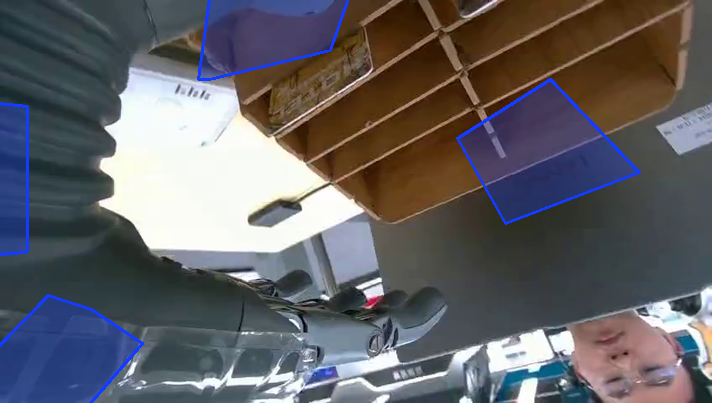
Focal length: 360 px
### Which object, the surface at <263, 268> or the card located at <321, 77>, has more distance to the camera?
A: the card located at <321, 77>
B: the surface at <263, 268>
B: the surface at <263, 268>

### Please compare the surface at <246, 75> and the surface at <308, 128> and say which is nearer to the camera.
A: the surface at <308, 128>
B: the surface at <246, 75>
B: the surface at <246, 75>

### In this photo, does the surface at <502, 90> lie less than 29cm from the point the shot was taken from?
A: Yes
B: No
A: Yes

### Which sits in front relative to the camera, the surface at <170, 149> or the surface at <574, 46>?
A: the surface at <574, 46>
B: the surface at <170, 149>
A: the surface at <574, 46>

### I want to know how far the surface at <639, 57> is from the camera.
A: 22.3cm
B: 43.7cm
A: 22.3cm

